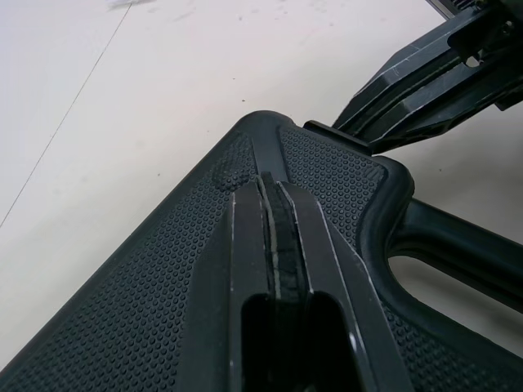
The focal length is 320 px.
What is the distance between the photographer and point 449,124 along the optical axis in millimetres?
115

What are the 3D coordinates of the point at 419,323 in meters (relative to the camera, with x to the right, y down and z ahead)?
(0.039, 0.031, 0.079)

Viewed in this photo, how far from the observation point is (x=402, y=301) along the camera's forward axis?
8.2 centimetres

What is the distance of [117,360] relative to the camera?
8.3 centimetres

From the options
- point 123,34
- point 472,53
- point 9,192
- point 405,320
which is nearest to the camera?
point 405,320

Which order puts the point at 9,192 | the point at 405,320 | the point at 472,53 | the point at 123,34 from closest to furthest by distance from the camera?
the point at 405,320 → the point at 472,53 → the point at 9,192 → the point at 123,34

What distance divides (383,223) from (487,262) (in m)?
0.03

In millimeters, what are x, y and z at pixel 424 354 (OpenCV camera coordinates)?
(37, 36, 73)

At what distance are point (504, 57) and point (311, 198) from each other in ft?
0.29

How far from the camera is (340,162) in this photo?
0.11 m

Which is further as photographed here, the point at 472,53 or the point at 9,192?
the point at 9,192

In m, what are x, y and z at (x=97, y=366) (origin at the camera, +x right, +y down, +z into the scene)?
(-0.043, 0.045, 0.083)

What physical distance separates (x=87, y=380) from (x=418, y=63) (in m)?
0.14

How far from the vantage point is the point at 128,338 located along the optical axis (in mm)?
87

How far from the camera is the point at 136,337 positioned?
8.7cm

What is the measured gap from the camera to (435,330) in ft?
0.26

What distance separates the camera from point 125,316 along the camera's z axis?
0.09 metres

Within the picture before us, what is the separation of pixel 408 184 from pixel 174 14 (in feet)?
0.89

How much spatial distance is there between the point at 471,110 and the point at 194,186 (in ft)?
0.33

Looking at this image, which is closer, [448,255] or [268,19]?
[448,255]

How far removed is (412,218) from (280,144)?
0.170 feet

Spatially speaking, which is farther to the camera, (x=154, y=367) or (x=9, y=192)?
(x=9, y=192)

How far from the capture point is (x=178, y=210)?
109 millimetres
